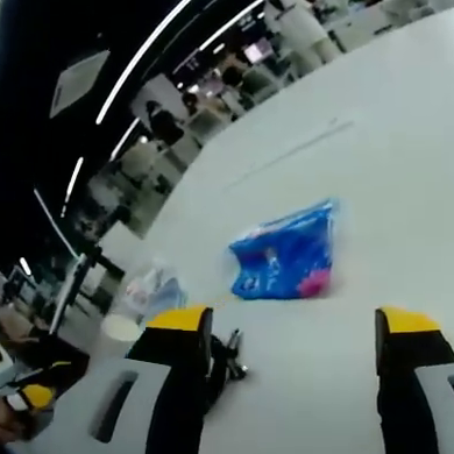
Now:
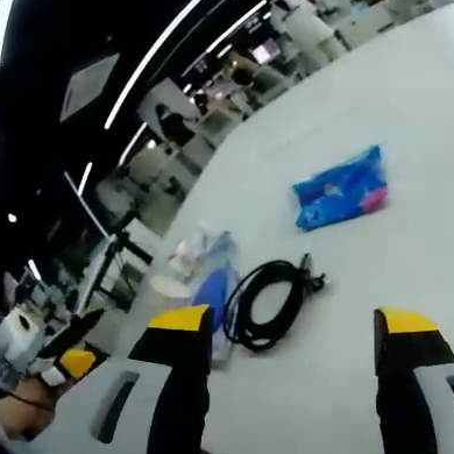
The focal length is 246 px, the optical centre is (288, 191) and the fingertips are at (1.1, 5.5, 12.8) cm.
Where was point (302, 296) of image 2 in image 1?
[225, 378]
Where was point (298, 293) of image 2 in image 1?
[221, 372]
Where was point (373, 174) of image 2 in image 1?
[318, 248]
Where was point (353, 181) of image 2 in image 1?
[295, 251]
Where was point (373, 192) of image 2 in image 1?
[315, 272]
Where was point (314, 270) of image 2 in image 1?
[242, 352]
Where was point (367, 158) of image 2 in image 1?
[313, 227]
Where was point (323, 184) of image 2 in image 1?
[264, 247]
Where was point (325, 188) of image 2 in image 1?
[266, 251]
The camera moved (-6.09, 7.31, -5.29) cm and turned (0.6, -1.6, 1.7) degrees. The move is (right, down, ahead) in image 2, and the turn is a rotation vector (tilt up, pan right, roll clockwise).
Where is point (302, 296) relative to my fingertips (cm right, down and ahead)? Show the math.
In image 1: (225, 378)
Lens distortion: too large to triangulate
Estimated depth ≈ 22.1 cm
Right of the camera ≈ 1.4 cm
Down from the camera ≈ 10.0 cm
Offset = (right, down, depth) − fingertips = (1.4, 10.0, 22.1) − (1.1, 5.5, 12.8) = (0.3, 4.5, 9.3) cm
Between the fingers? no
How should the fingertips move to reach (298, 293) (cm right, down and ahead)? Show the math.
In image 1: (221, 372)
Lens distortion: too large to triangulate
Estimated depth ≈ 22.4 cm
Right of the camera ≈ 1.0 cm
Down from the camera ≈ 9.9 cm
Offset = (right, down, depth) − fingertips = (1.0, 9.9, 22.4) − (1.1, 5.5, 12.8) = (-0.1, 4.4, 9.6) cm
Between the fingers? no
